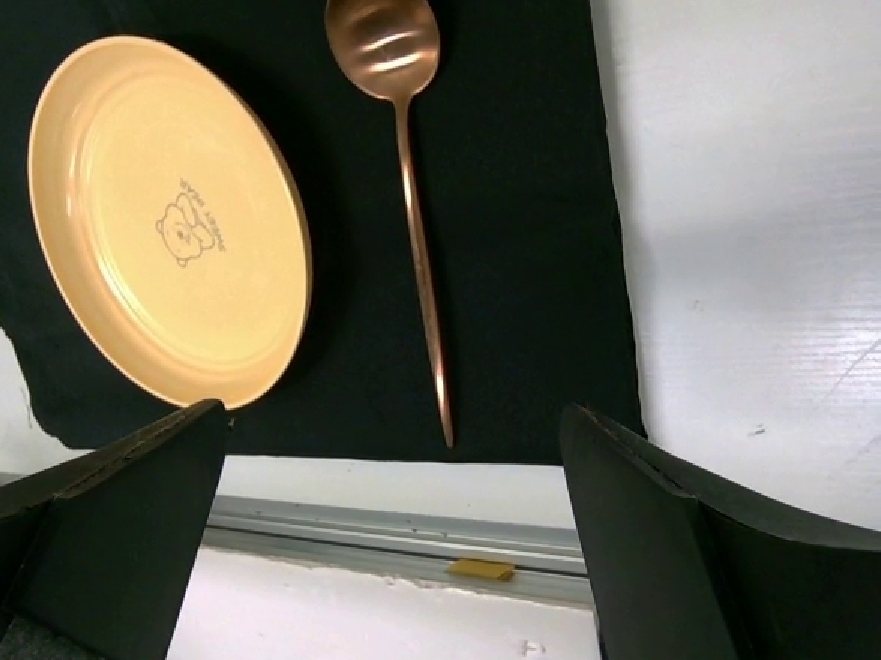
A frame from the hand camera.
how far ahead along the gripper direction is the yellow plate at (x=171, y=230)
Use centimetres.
Approx. 18.1 cm
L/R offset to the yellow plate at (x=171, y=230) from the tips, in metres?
Left: 0.134 m
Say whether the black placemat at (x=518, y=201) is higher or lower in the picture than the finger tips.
Higher
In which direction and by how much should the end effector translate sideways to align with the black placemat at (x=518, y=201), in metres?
Right: 0.049 m
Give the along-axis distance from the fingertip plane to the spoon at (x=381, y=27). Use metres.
Approx. 0.162 m
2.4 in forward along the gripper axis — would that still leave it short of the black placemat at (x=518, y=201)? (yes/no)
Yes
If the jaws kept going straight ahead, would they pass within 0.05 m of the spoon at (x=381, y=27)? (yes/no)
Yes
